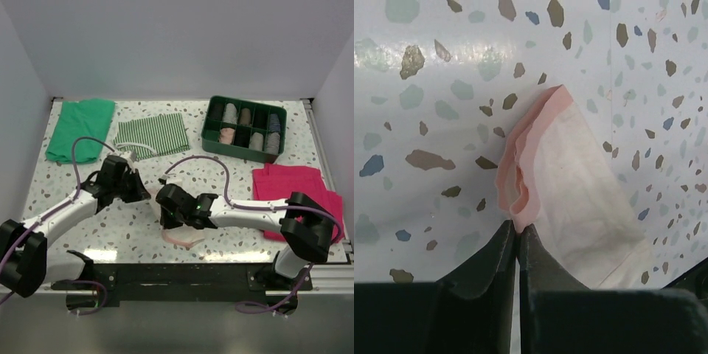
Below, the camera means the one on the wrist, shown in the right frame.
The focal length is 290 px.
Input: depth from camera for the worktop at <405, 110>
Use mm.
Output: 173 mm
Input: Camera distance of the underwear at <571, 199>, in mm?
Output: 249 mm
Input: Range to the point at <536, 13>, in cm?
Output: 20.2 cm
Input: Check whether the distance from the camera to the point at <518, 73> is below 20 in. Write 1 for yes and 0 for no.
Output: 1
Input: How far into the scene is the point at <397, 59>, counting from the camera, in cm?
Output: 16.5 cm
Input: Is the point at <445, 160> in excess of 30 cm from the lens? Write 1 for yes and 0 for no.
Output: 0
